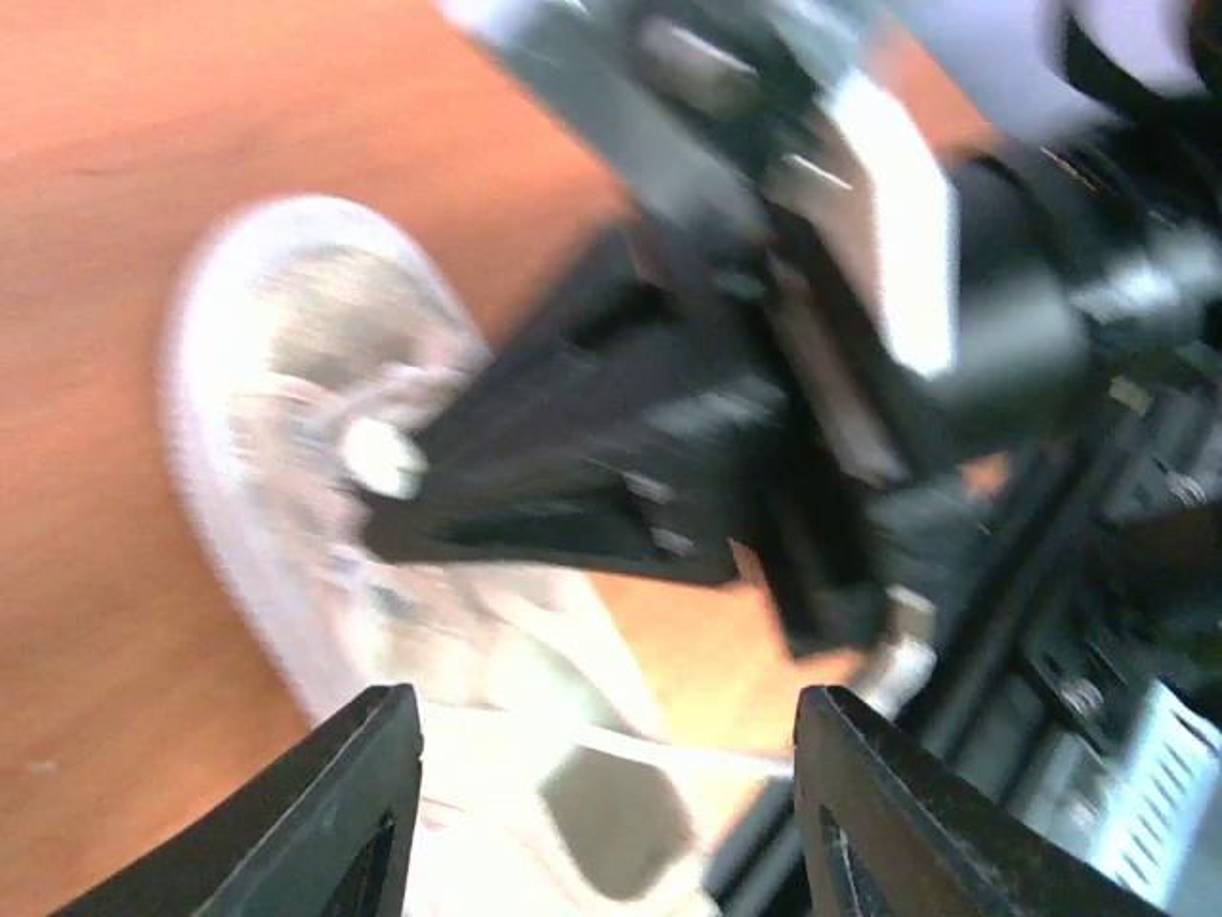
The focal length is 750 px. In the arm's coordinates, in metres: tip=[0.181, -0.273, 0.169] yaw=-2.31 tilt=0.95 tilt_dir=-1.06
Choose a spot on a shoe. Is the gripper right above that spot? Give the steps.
Shoe: pixel (316, 325)
Spot straight below the gripper: (448, 770)
Gap right in the image: about -0.047 m
Gap up in the image: about 0.127 m
Image right, in the arm's axes = (cos(yaw), sin(yaw)) = (cos(-2.31), sin(-2.31)) = (-0.674, -0.739)
Image up, in the arm's axes = (-sin(yaw), cos(yaw)) = (0.739, -0.674)
Move = gap right * image right + gap up * image up = -0.047 * (-0.674, -0.739) + 0.127 * (0.739, -0.674) = (0.126, -0.051) m
Target = tip + move = (0.181, -0.273) + (0.126, -0.051) = (0.307, -0.324) m
Length of the move = sqrt(0.126^2 + (-0.051)^2) = 0.136 m
Lined up (within 0.02 m)? 0.136 >= 0.02, so no
